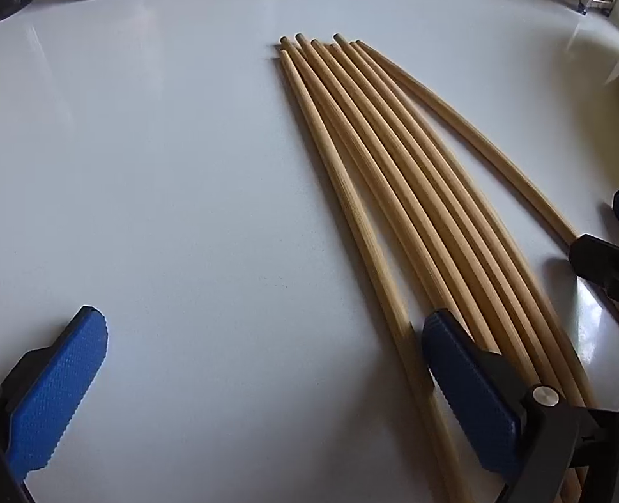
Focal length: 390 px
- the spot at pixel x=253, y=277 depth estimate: 127 mm
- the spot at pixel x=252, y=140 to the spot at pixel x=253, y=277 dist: 59 mm
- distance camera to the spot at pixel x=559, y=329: 121 mm
